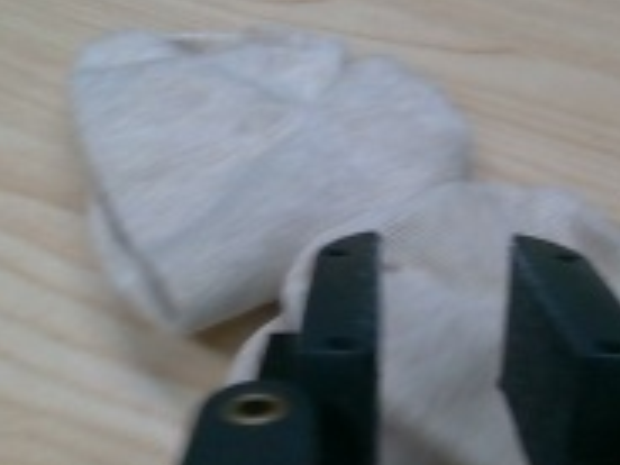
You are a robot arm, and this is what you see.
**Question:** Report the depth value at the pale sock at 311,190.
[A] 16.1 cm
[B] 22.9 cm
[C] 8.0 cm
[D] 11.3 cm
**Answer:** [A] 16.1 cm

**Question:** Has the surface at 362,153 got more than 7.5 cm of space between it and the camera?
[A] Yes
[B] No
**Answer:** [A] Yes

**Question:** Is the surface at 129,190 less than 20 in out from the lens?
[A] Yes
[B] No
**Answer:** [A] Yes

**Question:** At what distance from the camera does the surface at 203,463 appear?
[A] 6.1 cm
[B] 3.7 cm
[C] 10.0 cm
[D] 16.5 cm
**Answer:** [A] 6.1 cm

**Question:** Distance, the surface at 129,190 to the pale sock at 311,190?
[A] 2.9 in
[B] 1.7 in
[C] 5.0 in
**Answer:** [B] 1.7 in

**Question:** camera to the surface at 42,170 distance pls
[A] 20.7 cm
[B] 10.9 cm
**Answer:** [A] 20.7 cm

